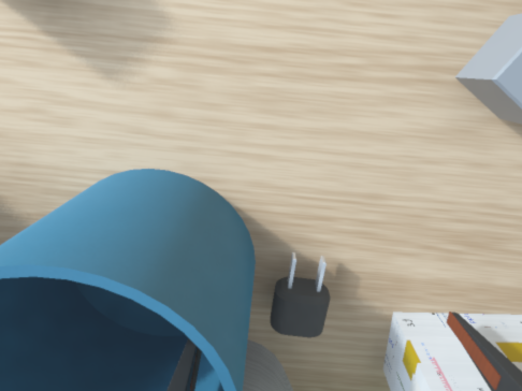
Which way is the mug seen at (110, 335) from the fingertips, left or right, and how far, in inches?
Looks like 3.8 inches to the left.
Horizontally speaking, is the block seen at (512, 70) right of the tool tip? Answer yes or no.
Yes
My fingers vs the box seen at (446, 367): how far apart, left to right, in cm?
Should be 4.6 centimeters to the right.
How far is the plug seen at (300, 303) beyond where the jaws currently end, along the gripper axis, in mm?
10 millimeters more.
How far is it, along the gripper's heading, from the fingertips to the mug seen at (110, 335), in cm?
Roughly 2.0 centimeters.
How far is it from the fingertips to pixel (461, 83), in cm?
It measures 10.3 centimeters.
